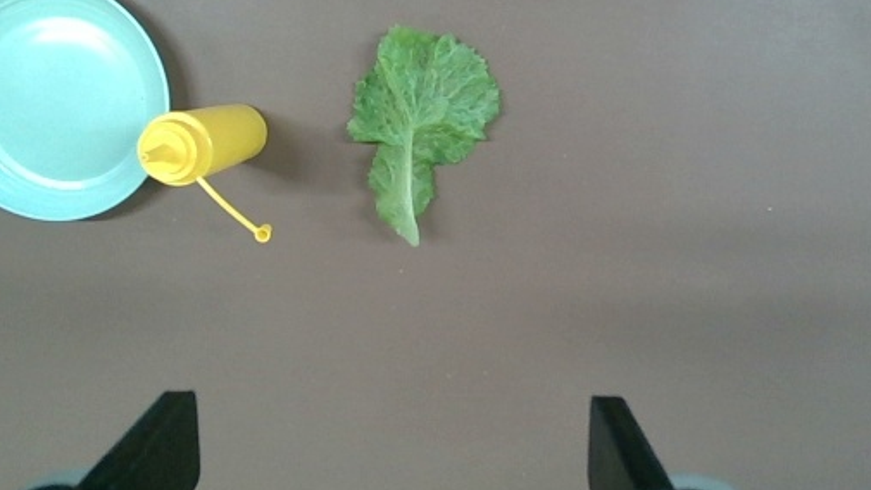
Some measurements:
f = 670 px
Query: Does the leaf @ [430, 97] lie closer than 20 inches to the tips of the claw?
Result: Yes.
Query: How far do I need to slide sideways to line up with the yellow squeeze bottle @ [185, 147], in inches? Positive means left.
Result: 5.8
Query: How far up or down in the gripper frame must the TCP shift to be aligned with the yellow squeeze bottle @ [185, 147], in inches? Use signs: + is up.
Result: 1.7
